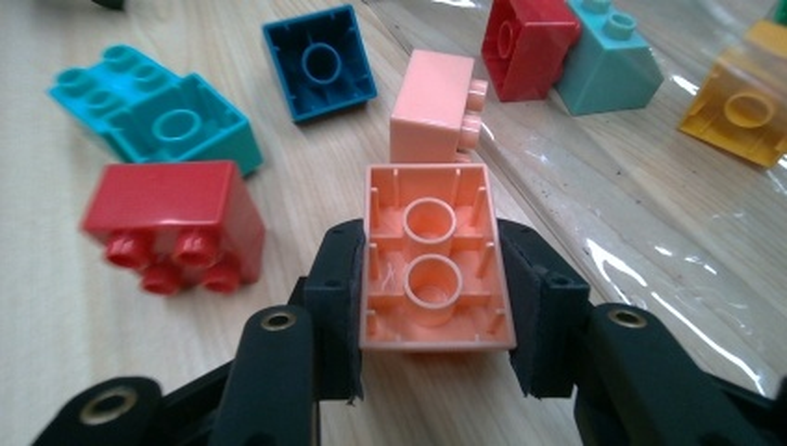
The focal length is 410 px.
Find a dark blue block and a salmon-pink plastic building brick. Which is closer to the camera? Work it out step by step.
Dark blue block: pixel (316, 43), depth ≈ 14.1 cm
Salmon-pink plastic building brick: pixel (435, 118), depth ≈ 10.8 cm
Compare the depths: 10.8 < 14.1
Closer to the camera: salmon-pink plastic building brick
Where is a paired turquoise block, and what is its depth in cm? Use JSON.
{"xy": [611, 80], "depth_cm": 14.2}
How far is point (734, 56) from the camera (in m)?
0.13
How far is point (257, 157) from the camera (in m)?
0.13
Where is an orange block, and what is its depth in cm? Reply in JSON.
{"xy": [735, 116], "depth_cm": 13.3}
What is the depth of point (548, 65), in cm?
14.5
